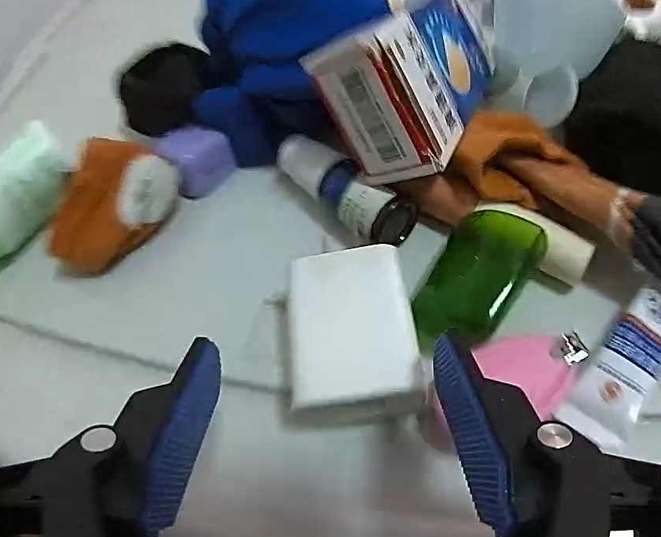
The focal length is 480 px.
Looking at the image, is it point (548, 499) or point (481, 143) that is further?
point (481, 143)

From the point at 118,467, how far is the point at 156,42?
12.35 inches

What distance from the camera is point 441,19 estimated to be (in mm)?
171

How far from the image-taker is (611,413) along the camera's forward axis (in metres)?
0.128

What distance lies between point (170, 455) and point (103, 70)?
0.307m

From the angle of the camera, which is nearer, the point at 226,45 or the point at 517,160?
the point at 517,160

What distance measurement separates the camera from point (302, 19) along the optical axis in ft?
0.552

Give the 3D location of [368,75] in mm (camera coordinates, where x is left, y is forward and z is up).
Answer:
(-12, 139, 59)

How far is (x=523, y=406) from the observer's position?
0.087 meters

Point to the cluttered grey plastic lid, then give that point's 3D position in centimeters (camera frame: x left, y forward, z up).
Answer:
(9, 350), at (14.9, 18.6, -4.2)

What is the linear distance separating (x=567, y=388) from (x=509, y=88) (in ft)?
0.449

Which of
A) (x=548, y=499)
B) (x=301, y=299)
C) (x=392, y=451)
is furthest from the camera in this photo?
(x=301, y=299)

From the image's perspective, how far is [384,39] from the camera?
0.136 m

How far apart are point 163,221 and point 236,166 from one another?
4.2 cm

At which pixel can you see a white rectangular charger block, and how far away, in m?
(350, 335), 0.153 m

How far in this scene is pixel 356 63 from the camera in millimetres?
138

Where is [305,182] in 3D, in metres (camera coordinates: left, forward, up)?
(0.010, 0.191, 0.034)

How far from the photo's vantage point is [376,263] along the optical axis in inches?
6.46

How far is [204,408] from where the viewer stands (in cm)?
10.3
